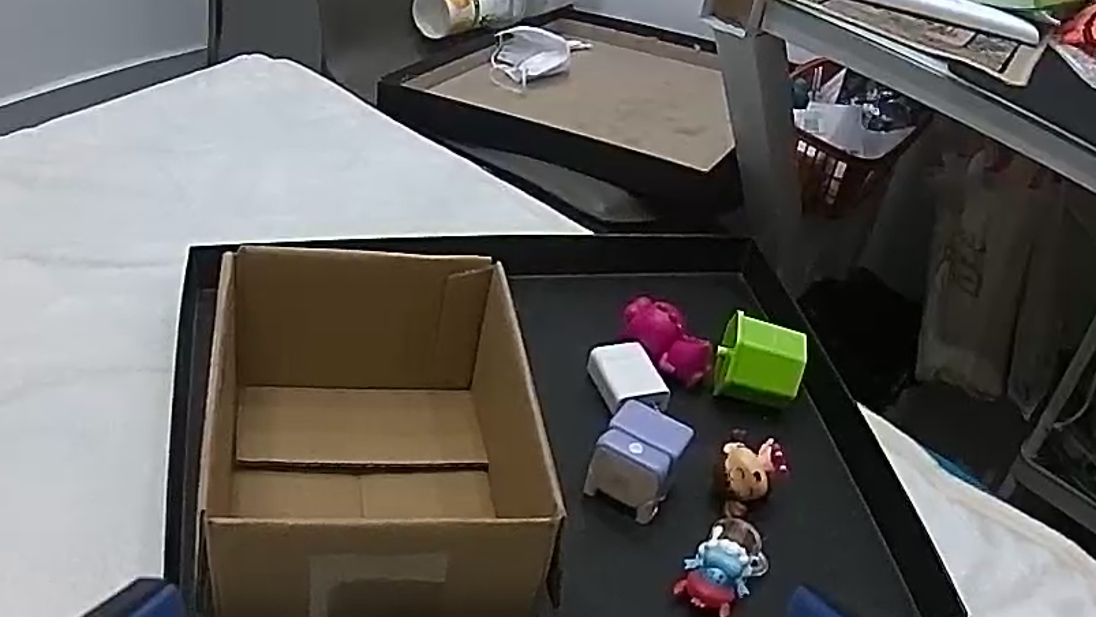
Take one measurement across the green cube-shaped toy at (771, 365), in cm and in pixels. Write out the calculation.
Actual size: about 5.8 cm
Edges: (718, 349), (802, 375)
Size in pixels = sqrt((802 - 718)^2 + (375 - 349)^2) = 88 px
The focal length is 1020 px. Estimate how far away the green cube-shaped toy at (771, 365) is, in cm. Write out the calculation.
Depth = focal length * actual size / size in pixels = 1020 * 5.8 / 88 = 67.2 cm
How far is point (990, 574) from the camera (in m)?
0.567
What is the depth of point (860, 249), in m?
1.194
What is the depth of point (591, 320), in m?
0.727
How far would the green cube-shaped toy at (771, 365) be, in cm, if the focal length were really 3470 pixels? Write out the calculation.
Depth = focal length * actual size / size in pixels = 3470 * 5.8 / 88 = 228.7 cm
